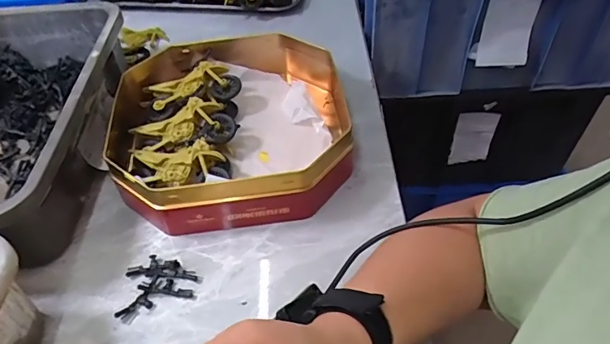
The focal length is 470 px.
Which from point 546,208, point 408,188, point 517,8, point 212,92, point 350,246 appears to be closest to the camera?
point 546,208

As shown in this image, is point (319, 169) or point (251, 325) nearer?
point (251, 325)

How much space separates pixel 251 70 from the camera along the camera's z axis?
2.007ft

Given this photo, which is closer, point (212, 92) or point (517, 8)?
point (212, 92)

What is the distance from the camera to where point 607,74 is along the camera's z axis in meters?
0.723

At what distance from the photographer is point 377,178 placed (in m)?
0.508

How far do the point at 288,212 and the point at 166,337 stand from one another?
0.519 ft

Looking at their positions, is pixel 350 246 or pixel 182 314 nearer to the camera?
pixel 182 314

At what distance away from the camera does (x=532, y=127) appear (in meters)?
0.817

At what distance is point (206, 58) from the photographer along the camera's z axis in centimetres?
61.0

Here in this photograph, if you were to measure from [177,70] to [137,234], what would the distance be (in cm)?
23.1

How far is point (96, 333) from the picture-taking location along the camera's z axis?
1.322ft

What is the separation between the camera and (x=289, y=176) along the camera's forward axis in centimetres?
43.1

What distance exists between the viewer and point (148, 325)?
0.406 m

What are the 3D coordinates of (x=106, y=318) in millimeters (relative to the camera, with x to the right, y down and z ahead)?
(-175, 130, 411)

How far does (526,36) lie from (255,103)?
16.18 inches

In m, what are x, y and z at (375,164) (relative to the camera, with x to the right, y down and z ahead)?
(0.079, -0.009, 0.521)

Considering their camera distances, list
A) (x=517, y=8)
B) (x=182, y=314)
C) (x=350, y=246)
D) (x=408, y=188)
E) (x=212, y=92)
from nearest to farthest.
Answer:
(x=182, y=314) → (x=350, y=246) → (x=212, y=92) → (x=517, y=8) → (x=408, y=188)

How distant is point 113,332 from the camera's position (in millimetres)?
403

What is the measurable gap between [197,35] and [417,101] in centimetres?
39.3

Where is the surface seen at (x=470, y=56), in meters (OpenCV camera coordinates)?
(0.246, -0.172, 0.693)

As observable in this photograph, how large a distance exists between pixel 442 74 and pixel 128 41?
0.490 meters

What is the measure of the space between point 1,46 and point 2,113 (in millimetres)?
112
